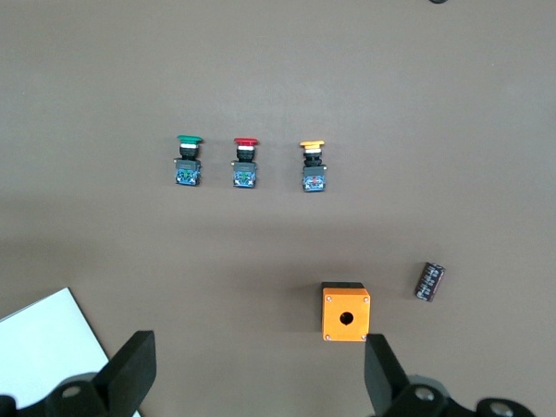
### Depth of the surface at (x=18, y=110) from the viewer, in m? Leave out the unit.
0.605

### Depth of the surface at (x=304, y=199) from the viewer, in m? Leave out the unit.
0.604

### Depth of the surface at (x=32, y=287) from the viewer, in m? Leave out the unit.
0.646

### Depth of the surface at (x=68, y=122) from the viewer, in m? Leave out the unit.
0.604

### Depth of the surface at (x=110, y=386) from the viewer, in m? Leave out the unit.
0.114

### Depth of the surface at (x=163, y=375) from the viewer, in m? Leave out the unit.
0.659

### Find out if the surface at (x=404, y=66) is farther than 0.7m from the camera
No.

